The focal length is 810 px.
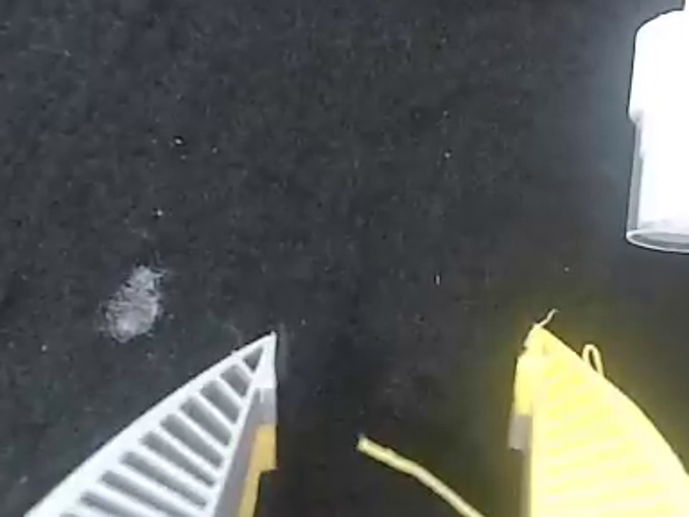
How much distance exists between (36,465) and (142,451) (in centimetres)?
4.2

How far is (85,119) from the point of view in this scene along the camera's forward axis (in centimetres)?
15.3

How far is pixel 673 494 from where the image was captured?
96mm

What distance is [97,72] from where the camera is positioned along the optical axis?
0.15 metres

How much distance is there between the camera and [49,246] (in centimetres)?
14.8

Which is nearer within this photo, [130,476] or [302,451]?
[130,476]

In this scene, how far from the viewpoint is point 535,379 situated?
0.12 metres

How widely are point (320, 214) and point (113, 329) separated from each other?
0.04 m

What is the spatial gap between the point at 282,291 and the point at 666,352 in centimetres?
7.7

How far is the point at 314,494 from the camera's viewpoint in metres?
0.15

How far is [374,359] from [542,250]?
4.1 centimetres

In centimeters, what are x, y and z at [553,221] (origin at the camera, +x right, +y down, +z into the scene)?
(4.2, -0.7, 16.2)

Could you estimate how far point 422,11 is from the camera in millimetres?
167

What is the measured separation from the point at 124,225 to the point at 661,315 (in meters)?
0.11

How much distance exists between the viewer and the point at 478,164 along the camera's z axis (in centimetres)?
16.2

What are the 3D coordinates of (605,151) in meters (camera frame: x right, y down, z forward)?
(0.054, -0.022, 0.167)

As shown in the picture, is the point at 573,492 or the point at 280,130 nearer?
the point at 573,492

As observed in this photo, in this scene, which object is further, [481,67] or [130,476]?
[481,67]

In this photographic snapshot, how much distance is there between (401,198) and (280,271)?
0.091 ft

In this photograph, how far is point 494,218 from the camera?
160 mm

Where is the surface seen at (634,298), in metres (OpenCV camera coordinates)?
(0.058, 0.008, 0.161)
